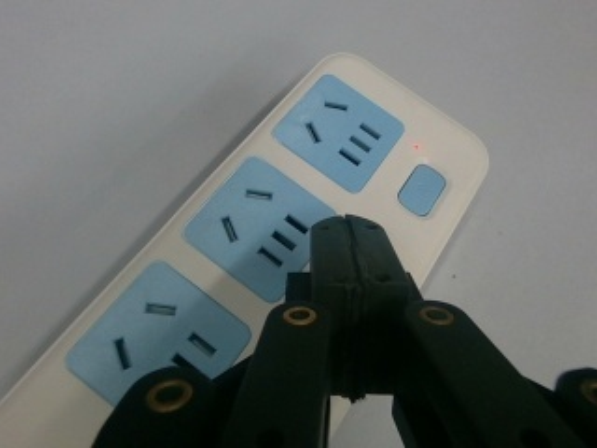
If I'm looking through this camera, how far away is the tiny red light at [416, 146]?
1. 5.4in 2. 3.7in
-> 1.
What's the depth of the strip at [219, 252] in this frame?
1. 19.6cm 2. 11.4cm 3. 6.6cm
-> 2.
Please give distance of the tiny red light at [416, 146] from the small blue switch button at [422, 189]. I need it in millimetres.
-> 16mm.
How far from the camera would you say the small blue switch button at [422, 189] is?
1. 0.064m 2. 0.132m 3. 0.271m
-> 2.
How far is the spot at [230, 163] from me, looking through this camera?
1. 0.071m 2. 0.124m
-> 2.
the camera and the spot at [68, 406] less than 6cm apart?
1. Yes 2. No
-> 2.
